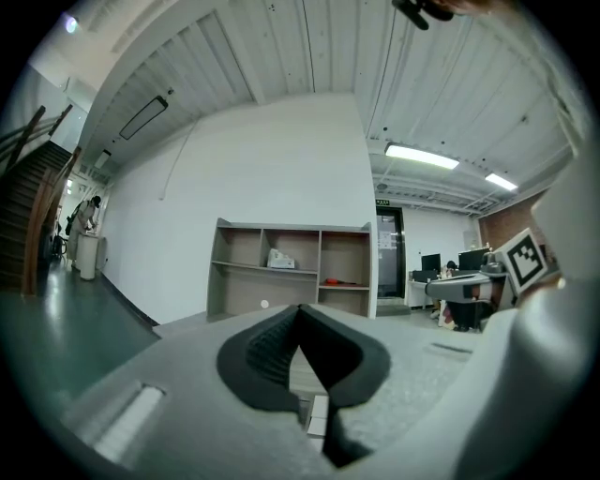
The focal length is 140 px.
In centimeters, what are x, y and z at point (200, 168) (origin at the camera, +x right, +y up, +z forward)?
(-94.1, 65.7, 109.3)

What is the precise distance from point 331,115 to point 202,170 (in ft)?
4.164

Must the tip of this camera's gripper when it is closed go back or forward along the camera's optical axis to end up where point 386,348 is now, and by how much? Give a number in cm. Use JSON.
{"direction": "back", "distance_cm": 6.8}

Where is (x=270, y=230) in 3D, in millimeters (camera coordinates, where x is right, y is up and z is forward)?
(-161, 42, 754)

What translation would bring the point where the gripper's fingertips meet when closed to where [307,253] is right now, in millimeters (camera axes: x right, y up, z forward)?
(32, -38, 709)

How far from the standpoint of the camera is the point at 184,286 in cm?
88.4

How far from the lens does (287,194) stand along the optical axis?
91.2cm

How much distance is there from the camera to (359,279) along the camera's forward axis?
754 millimetres

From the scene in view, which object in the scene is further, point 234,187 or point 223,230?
point 234,187

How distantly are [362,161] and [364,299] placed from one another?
90.8cm

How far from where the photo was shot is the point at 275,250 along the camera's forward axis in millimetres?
734

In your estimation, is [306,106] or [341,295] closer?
[341,295]

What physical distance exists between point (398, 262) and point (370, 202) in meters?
3.322

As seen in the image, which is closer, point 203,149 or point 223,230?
point 223,230

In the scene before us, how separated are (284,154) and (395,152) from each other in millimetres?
1406

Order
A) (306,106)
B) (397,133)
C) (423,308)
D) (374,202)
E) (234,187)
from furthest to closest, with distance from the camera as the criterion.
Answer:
(423,308)
(397,133)
(306,106)
(234,187)
(374,202)

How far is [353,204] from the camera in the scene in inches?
33.22

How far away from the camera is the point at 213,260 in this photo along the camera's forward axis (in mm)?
759

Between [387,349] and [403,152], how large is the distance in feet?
6.897

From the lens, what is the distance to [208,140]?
117.1 centimetres

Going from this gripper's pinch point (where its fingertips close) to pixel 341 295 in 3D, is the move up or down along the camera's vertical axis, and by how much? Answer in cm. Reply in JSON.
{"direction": "down", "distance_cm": 27.5}

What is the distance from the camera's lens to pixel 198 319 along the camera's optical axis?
2.086 ft

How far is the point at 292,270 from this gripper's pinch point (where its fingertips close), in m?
0.582

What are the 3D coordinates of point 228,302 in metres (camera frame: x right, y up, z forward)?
(-0.466, -0.419, 0.815)

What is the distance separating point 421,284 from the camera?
2.489 m

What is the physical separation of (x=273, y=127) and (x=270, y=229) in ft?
3.323

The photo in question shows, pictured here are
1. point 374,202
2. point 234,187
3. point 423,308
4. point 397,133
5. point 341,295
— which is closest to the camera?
point 341,295
